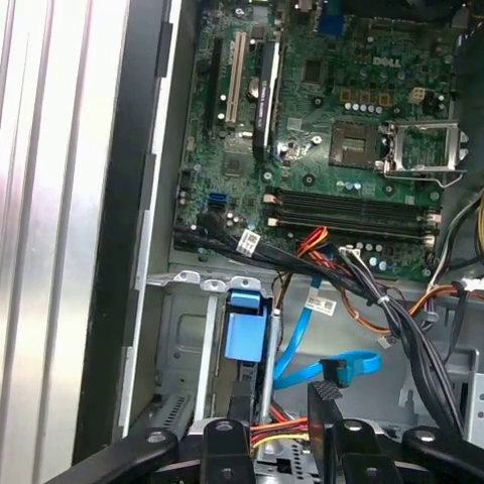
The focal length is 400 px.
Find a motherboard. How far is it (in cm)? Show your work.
Pixel: (309, 93)
Opposite edges: (190, 102), (452, 160)
Span in the image = sqrt((452 - 190)^2 + (160 - 102)^2) = 268 px
Physical span: about 24.5 cm
Depth = focal length * physical span / span in the image = 400 * 24.5 / 268 = 36.6 cm
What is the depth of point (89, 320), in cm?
21.8
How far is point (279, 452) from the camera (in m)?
0.318
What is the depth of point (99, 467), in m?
0.090
